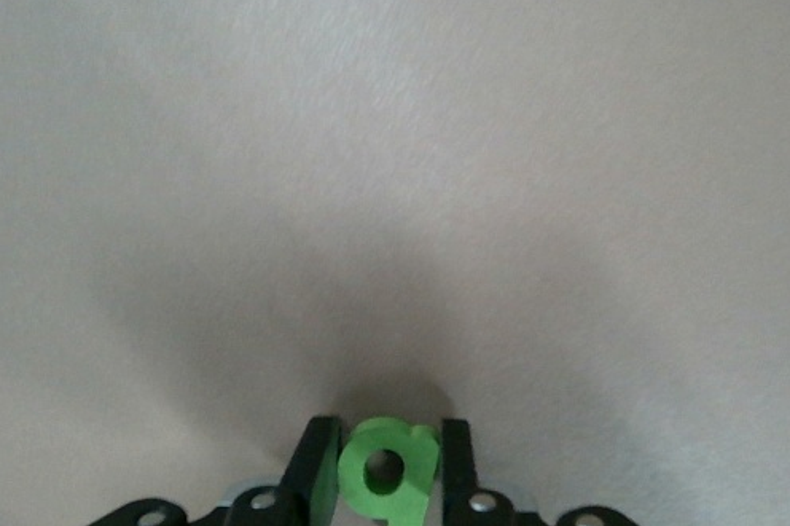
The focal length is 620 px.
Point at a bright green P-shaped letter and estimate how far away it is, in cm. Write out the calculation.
Location: (384, 477)
Opposite edges: (339, 474), (428, 495)
Size in the image = sqrt((428 - 339)^2 + (495 - 474)^2) = 91 px
True size ≈ 2.2 cm
Depth = focal length * true size / size in the image = 620 * 2.2 / 91 = 15.0 cm
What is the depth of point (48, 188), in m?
0.150
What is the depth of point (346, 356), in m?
0.155
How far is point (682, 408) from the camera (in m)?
0.159
